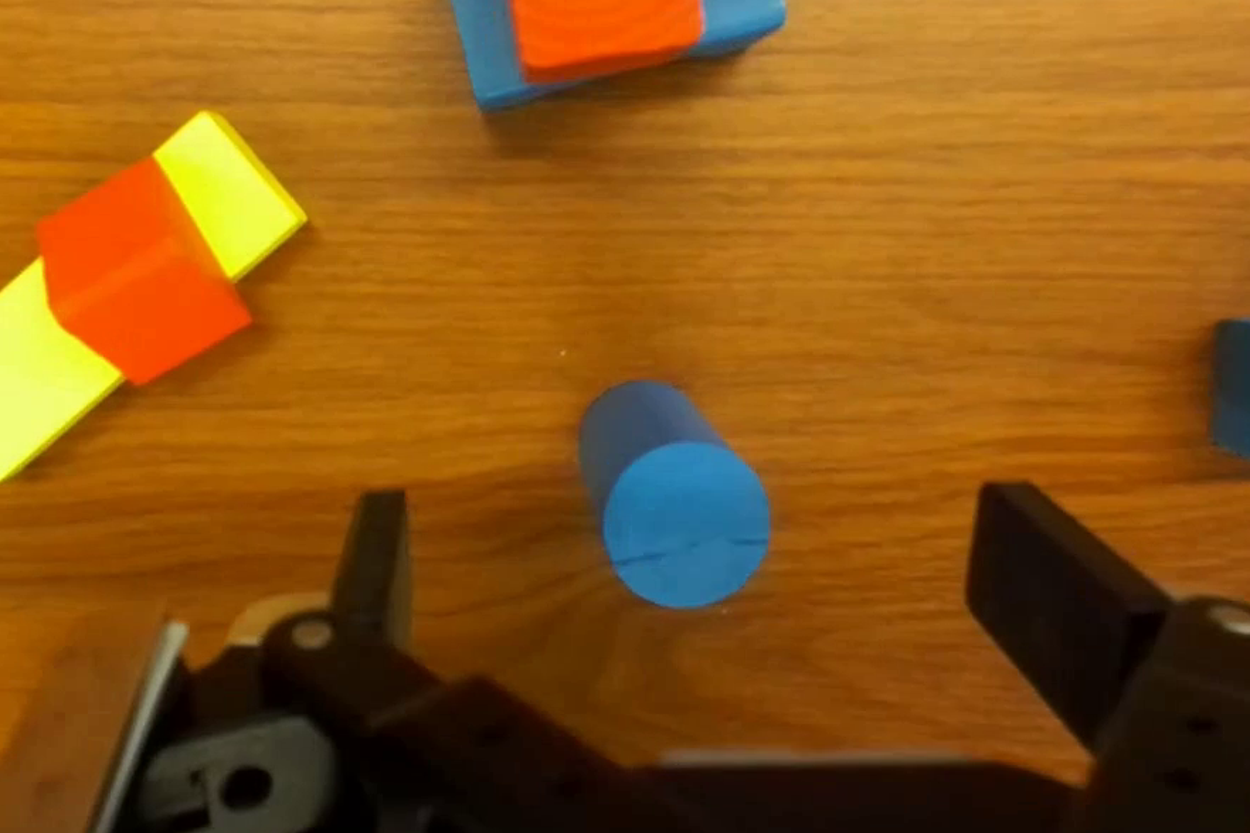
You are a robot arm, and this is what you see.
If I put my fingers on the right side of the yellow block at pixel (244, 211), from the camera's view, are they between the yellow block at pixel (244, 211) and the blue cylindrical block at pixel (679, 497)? yes
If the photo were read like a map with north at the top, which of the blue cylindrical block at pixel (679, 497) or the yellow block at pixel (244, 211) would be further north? the yellow block
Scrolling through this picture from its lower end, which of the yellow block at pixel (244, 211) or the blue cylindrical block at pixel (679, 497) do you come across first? the blue cylindrical block
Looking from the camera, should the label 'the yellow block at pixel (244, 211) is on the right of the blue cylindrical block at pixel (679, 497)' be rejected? yes
